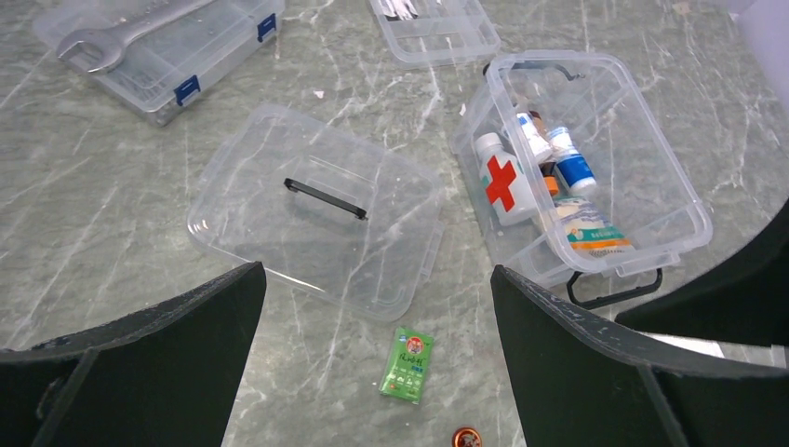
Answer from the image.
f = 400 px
Query: If some code reports x(the white bottle at (508,190)) > x(the lid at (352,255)) for this photo, which way across the image, left or right, does its x-axis run?
Result: Right
Query: Which side of the white bottle at (508,190), right or left from the camera's view, is farther from the lid for a hand to reach in?
Result: Right
